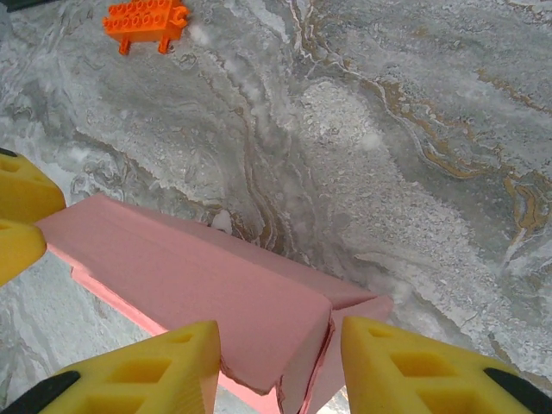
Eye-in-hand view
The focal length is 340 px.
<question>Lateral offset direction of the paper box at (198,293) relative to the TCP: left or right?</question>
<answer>left</answer>
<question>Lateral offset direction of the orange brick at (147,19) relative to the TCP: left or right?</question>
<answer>left</answer>
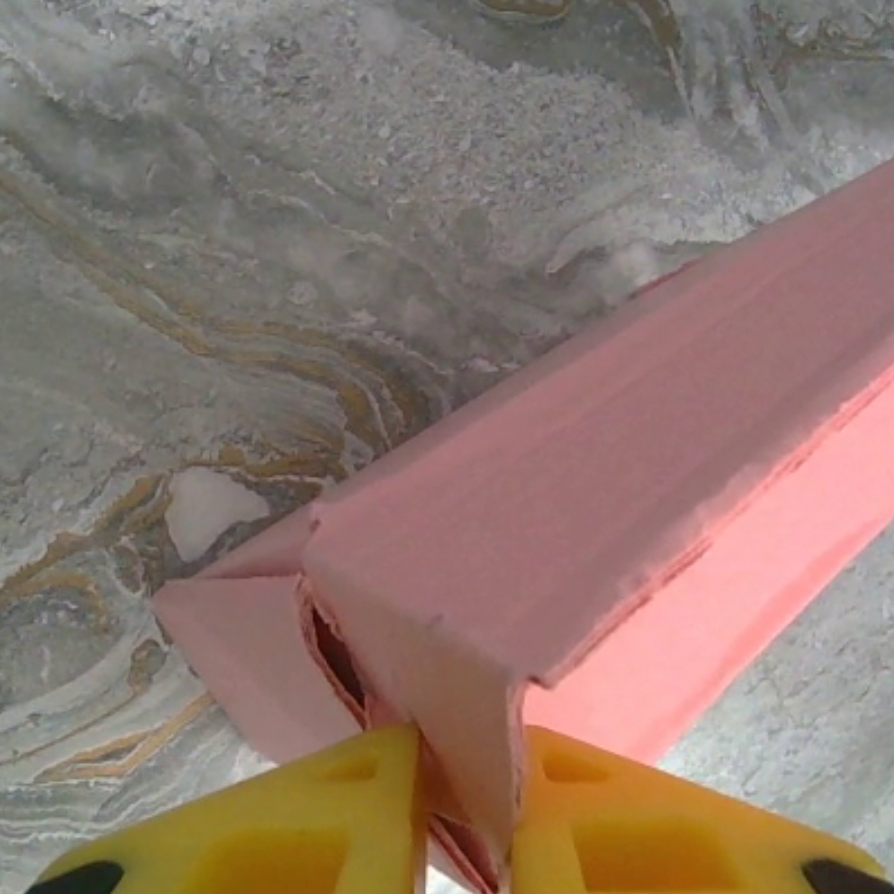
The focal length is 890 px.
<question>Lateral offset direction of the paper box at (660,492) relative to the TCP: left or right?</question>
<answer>right</answer>
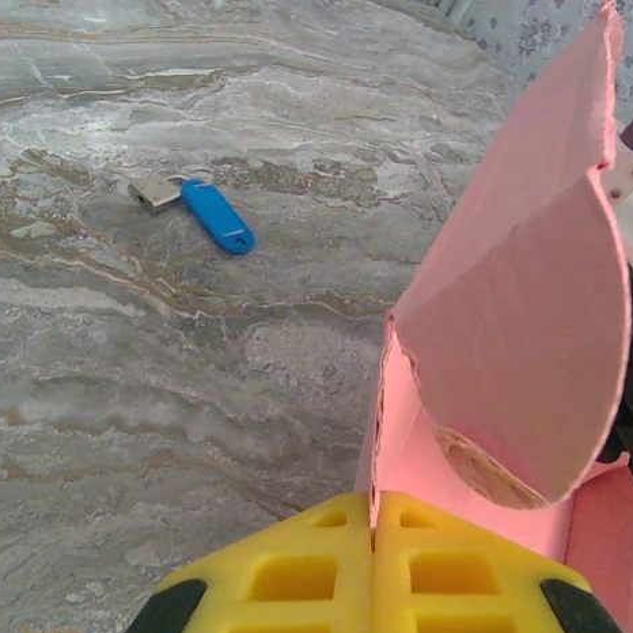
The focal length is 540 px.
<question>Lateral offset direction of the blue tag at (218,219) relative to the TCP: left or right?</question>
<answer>left</answer>
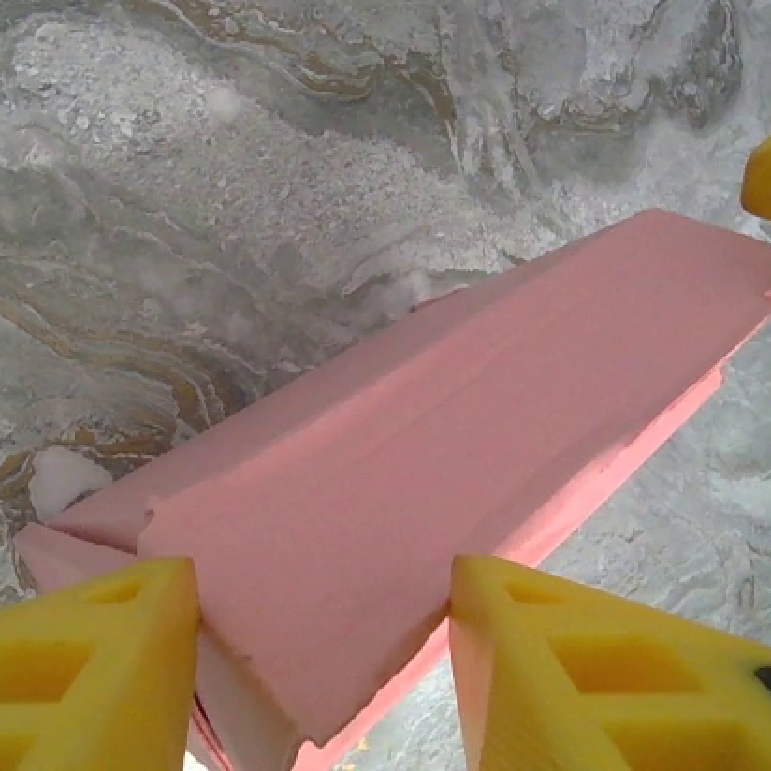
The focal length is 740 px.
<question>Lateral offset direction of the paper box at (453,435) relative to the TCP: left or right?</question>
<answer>right</answer>
